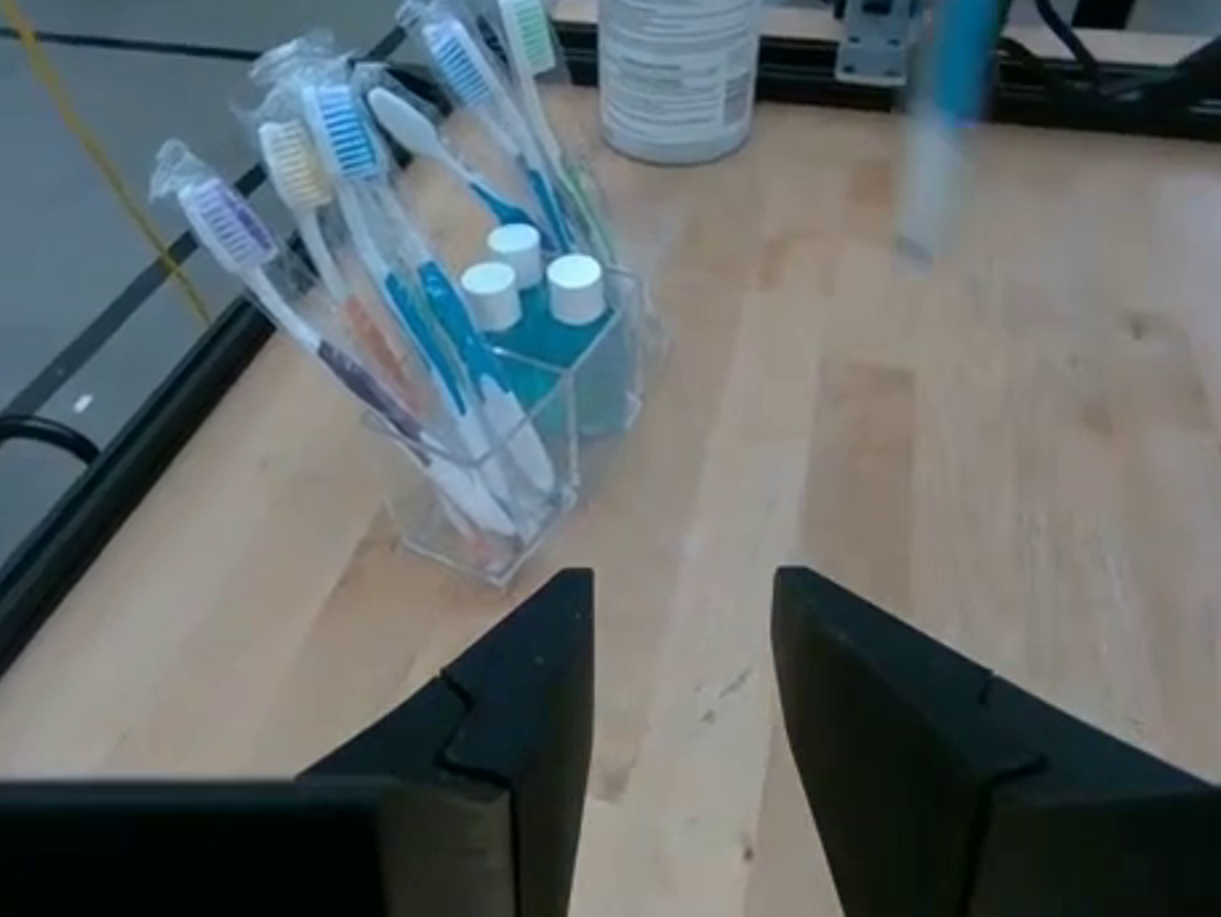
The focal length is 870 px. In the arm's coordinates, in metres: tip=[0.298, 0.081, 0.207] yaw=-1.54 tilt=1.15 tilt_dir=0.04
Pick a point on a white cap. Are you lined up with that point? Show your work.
White cap: pixel (577, 273)
Where the gripper would land, going straight down: below the image
Offset right in the image: about -0.023 m
Offset up in the image: about 0.238 m
Image right, in the arm's axes = (cos(yaw), sin(yaw)) = (cos(-1.54), sin(-1.54)) = (0.031, -1.000)
Image up, in the arm's axes = (-sin(yaw), cos(yaw)) = (1.000, 0.031)
Move = offset right * image right + offset up * image up = -0.023 * (0.031, -1.000) + 0.238 * (1.000, 0.031) = (0.237, 0.030) m
Goal = tip + move = (0.298, 0.081) + (0.237, 0.030) = (0.535, 0.111) m
Distance to move = sqrt(0.237^2 + 0.030^2) = 0.239 m
Lined up (within 0.02 m)? 0.239 >= 0.02, so no
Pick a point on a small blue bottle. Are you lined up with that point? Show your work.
Small blue bottle: pixel (582, 339)
Where the gripper would land, going straight down: below the image
Offset right in the image: about -0.022 m
Offset up in the image: about 0.225 m
Image right, in the arm's axes = (cos(yaw), sin(yaw)) = (cos(-1.54), sin(-1.54)) = (0.031, -1.000)
Image up, in the arm's axes = (-sin(yaw), cos(yaw)) = (1.000, 0.031)
Move = offset right * image right + offset up * image up = -0.022 * (0.031, -1.000) + 0.225 * (1.000, 0.031) = (0.224, 0.029) m
Goal = tip + move = (0.298, 0.081) + (0.224, 0.029) = (0.522, 0.110) m
Distance to move = sqrt(0.224^2 + 0.029^2) = 0.226 m
Lined up (within 0.02 m)? 0.226 >= 0.02, so no
